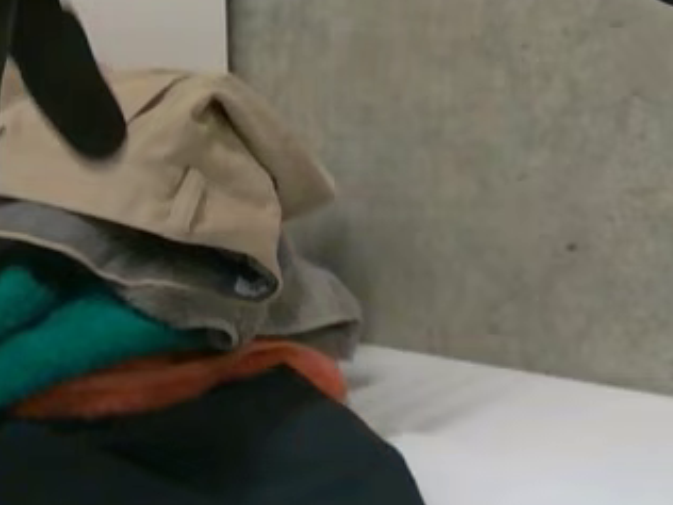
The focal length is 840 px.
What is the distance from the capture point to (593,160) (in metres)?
0.61

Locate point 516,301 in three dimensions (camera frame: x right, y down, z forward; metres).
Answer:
(0.142, 0.038, 0.669)

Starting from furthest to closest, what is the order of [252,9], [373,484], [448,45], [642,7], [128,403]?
1. [252,9]
2. [448,45]
3. [642,7]
4. [128,403]
5. [373,484]

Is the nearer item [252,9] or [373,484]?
[373,484]

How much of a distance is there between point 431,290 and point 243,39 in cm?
32.4

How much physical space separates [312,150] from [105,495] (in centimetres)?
46.4

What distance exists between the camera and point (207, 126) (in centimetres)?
50.9

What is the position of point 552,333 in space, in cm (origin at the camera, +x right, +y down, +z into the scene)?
(16.6, 6.1, 65.3)

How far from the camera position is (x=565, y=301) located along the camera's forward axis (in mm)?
641

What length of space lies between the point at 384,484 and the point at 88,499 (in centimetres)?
13.1

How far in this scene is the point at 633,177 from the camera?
59.5 centimetres

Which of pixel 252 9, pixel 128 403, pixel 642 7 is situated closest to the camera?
pixel 128 403

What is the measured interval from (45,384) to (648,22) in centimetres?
45.4

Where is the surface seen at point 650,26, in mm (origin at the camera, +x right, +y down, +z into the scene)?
(217, -157, 572)

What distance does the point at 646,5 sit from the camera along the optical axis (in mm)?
571

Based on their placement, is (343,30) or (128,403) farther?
(343,30)

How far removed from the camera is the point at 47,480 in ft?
1.26

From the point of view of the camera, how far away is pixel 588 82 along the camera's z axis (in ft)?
1.99

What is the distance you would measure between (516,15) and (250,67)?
0.985 feet

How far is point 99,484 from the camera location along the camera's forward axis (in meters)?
0.39

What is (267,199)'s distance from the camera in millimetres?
528

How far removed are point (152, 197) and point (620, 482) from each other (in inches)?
11.62

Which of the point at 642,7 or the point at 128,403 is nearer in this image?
the point at 128,403
